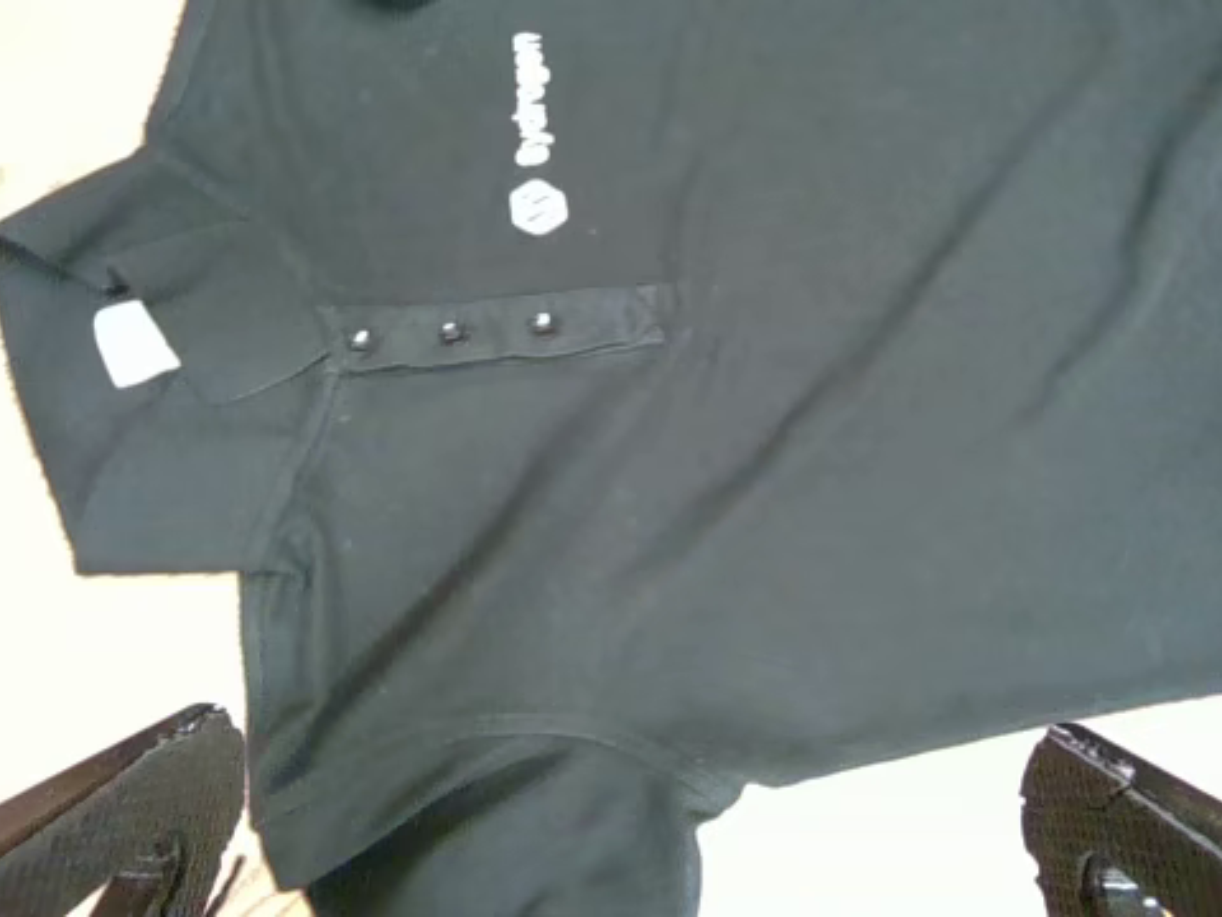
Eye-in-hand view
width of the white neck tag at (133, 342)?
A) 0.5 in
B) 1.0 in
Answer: B)
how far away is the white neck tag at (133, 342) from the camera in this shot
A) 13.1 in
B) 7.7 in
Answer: A)
